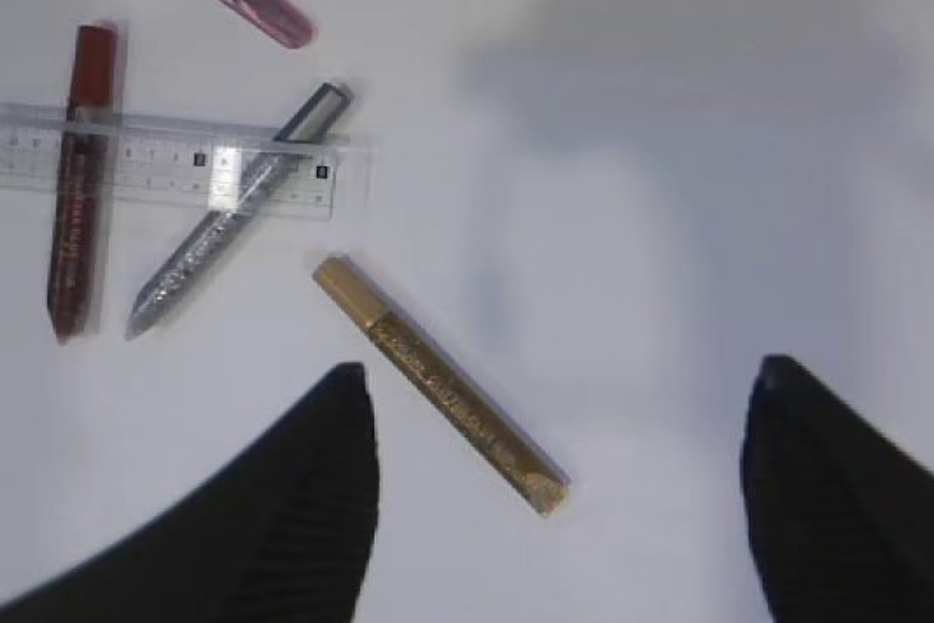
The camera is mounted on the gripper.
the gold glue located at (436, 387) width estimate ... 0.016m
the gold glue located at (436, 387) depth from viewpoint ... 0.330m
